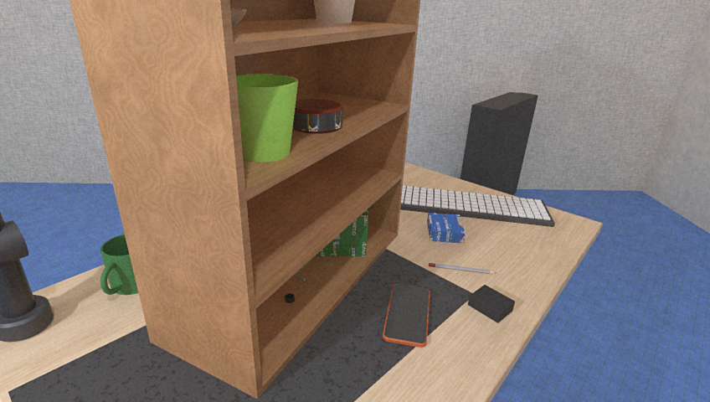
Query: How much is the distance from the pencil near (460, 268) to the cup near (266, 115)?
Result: Around 531mm.
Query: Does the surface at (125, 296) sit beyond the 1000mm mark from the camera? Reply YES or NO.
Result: NO.
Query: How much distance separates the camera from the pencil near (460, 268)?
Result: Around 837mm.
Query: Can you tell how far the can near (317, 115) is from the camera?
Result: Around 608mm.
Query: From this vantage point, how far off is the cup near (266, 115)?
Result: Around 478mm.
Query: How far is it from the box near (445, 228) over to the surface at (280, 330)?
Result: Around 451mm.
